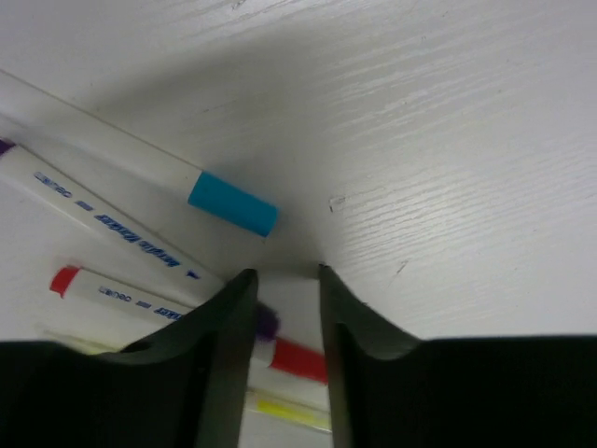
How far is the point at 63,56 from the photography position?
114 mm

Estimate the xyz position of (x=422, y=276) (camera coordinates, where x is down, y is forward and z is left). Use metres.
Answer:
(0.022, 0.160, -0.053)

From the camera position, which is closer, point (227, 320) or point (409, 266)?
point (227, 320)

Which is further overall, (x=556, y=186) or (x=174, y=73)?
(x=556, y=186)

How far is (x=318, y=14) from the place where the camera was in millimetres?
112

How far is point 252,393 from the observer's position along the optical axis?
0.19 m

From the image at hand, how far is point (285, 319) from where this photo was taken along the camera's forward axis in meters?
0.17

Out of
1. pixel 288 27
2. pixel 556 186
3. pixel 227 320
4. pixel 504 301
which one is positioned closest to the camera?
pixel 227 320

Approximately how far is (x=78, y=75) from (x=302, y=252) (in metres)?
0.10

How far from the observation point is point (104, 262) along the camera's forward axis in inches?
5.84

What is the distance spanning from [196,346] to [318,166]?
8.2 cm

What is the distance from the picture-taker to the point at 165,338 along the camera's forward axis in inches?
3.08

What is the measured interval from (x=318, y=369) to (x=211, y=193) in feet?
0.32

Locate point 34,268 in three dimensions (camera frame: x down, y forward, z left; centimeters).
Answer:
(1.7, 14.8, 10.8)

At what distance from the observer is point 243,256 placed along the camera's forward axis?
0.15 metres

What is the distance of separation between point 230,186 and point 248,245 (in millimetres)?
26

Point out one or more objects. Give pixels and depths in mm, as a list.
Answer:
- blue-capped pen [233, 203]: 136 mm

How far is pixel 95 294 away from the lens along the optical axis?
15.0cm
